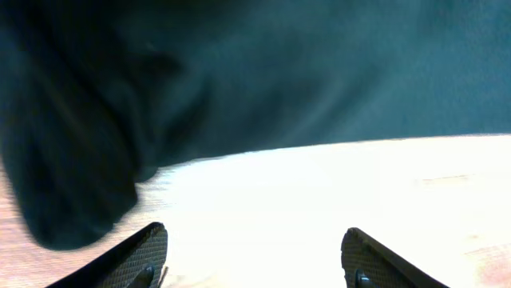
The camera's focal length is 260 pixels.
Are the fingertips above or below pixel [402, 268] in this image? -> above
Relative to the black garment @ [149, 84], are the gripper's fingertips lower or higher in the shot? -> lower
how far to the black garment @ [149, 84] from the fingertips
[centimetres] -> about 8.7 centimetres
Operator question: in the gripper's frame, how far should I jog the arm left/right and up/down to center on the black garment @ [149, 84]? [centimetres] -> left 5.2 centimetres, up 4.3 centimetres
